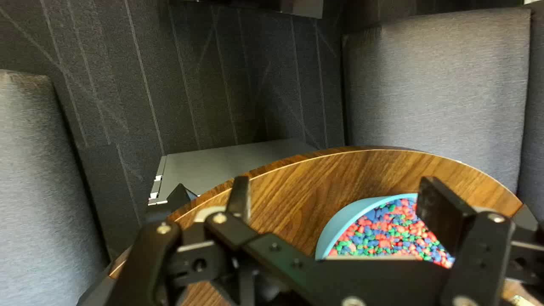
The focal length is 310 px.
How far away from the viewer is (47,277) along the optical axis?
69.5cm

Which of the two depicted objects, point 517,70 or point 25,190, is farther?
point 517,70

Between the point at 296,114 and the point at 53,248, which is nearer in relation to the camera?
the point at 53,248

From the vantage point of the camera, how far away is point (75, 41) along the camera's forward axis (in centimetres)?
83.8

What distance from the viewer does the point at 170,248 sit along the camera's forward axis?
0.10 meters

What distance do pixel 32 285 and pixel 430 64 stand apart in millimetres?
1020

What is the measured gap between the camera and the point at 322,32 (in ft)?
3.33

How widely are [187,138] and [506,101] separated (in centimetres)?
90.2

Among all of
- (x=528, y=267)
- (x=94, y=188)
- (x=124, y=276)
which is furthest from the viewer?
(x=94, y=188)

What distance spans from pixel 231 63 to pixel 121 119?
365mm

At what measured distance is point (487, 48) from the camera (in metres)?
0.77

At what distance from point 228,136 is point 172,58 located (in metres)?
0.29

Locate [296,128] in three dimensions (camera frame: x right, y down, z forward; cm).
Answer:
(7.8, -8.7, 107.5)

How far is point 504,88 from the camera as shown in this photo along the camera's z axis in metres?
0.81

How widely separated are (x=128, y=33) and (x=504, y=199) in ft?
3.05

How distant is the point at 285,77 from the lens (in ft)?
3.33

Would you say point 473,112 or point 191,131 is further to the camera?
point 191,131

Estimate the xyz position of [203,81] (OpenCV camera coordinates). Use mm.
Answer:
(-214, -220, 948)

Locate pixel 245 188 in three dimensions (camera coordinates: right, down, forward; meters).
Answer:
(-0.013, 0.016, 0.142)

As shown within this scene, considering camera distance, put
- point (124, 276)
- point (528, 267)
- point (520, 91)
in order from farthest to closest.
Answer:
point (520, 91), point (528, 267), point (124, 276)

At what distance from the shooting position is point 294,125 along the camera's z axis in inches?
42.10

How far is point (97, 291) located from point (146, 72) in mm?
741

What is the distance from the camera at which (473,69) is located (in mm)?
777
